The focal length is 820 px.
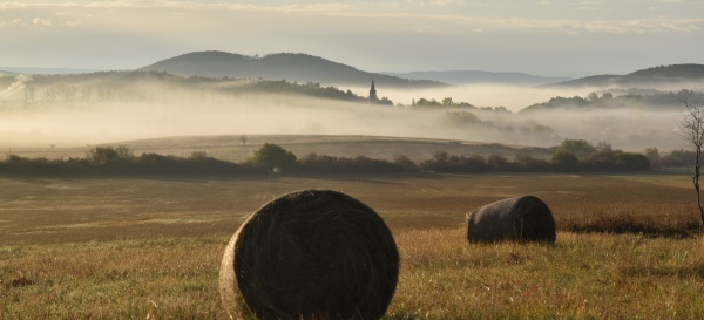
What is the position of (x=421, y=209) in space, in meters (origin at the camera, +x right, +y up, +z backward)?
(3.85, -2.72, -45.47)

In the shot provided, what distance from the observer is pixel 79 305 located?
11.8 meters

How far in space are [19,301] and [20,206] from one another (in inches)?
1586

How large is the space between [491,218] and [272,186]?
42391 millimetres

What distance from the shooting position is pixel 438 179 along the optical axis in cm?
7081

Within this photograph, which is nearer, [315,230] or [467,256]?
[315,230]

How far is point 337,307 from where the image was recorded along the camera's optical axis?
992cm

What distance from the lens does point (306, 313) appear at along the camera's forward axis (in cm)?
980

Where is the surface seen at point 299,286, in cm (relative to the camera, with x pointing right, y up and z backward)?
(-62, -149, -972)

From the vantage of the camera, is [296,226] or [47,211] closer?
[296,226]

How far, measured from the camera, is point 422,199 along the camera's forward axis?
174ft

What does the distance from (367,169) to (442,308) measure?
221ft

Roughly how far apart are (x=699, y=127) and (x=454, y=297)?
19.2m

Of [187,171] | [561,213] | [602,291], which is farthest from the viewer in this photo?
[187,171]

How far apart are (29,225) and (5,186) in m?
24.9

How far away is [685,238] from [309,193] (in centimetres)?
1585

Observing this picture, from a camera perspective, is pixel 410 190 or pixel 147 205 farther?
pixel 410 190

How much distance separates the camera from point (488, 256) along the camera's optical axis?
17.0 meters

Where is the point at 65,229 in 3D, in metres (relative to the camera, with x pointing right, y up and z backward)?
(-12.50, -3.02, -35.91)

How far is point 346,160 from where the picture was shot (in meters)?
79.0

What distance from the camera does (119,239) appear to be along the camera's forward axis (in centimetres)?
2750

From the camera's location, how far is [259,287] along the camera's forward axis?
9.61 metres

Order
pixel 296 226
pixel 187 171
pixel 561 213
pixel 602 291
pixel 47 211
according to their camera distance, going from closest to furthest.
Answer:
1. pixel 296 226
2. pixel 602 291
3. pixel 561 213
4. pixel 47 211
5. pixel 187 171
